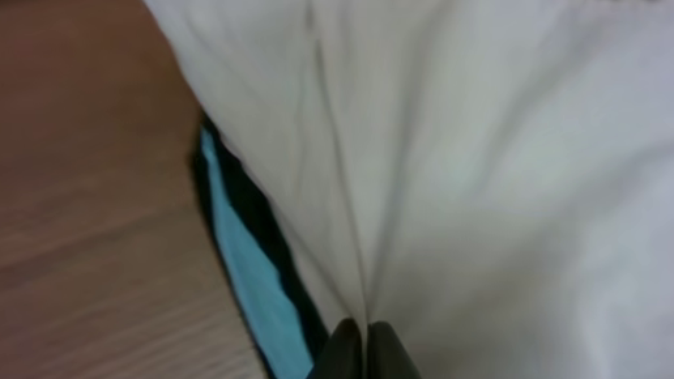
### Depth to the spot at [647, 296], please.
Approximately 0.178 metres.

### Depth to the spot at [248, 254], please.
Approximately 0.180 metres.

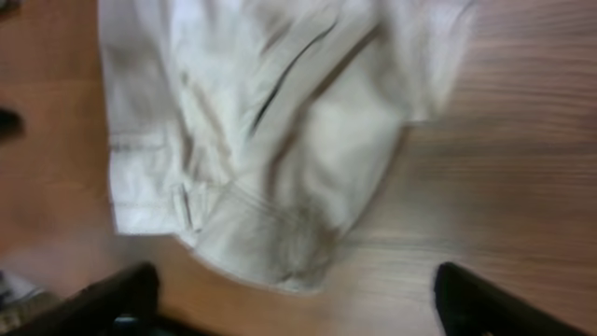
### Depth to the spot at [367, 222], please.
Approximately 0.295 metres.

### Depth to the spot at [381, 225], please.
Approximately 0.290 metres.

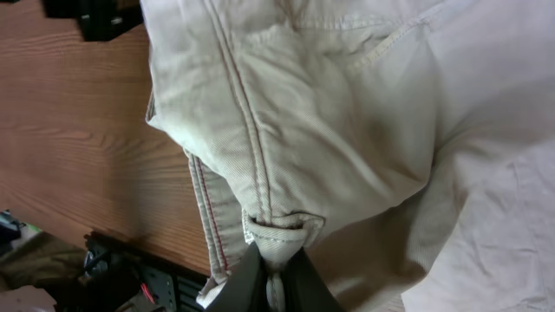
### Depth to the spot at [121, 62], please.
Approximately 0.400 metres.

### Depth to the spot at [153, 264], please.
Approximately 0.453 metres.

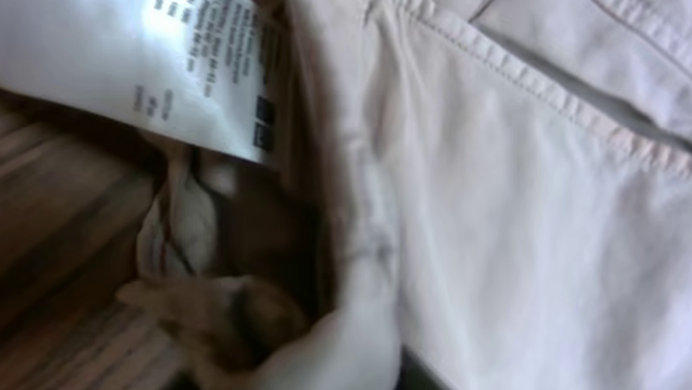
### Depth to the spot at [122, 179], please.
Approximately 0.115 metres.

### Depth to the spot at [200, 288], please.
Approximately 0.111 metres.

